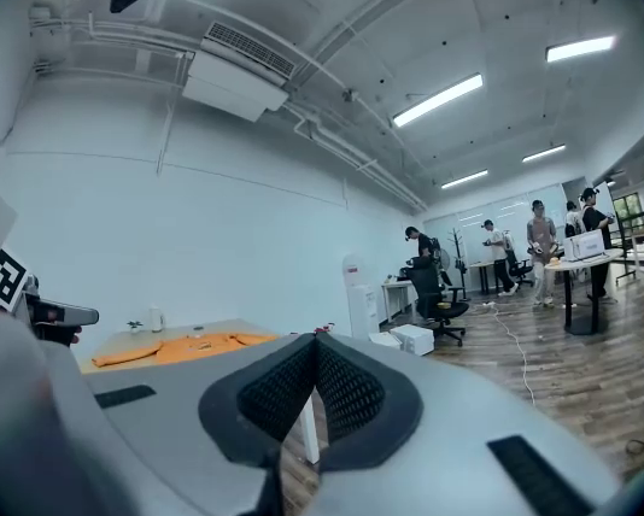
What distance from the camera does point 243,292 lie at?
1579mm

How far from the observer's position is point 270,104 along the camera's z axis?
1.50 m

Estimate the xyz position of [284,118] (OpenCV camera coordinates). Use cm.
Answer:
(-53.3, -199.0, 216.3)

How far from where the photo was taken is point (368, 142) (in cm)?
295.3

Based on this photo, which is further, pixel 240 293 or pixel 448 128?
pixel 448 128

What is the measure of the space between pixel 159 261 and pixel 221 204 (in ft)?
2.44

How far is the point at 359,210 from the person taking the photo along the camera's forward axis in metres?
3.30

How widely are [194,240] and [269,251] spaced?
2.415 feet

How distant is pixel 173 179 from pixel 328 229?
77.03 inches

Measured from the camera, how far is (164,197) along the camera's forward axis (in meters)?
1.17

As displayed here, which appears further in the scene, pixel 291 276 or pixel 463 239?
pixel 463 239

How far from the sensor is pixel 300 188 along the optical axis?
7.602ft

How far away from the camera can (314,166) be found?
8.487ft

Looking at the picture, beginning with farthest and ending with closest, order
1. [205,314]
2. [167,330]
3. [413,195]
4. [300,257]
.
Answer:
[413,195]
[300,257]
[205,314]
[167,330]

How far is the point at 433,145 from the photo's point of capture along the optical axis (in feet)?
11.95

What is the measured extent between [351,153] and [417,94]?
1.54 meters

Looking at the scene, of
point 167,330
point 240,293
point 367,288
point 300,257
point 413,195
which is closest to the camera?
point 167,330

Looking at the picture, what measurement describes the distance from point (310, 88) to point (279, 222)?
204.4cm

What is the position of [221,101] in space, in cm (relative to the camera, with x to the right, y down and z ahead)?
(-100.8, -156.4, 131.4)

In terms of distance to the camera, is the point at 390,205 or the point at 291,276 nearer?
the point at 291,276

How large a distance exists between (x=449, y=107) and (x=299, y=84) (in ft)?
9.56

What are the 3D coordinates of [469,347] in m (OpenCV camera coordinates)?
(1.663, 1.033, 1.651)

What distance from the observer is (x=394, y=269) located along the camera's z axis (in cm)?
394.4
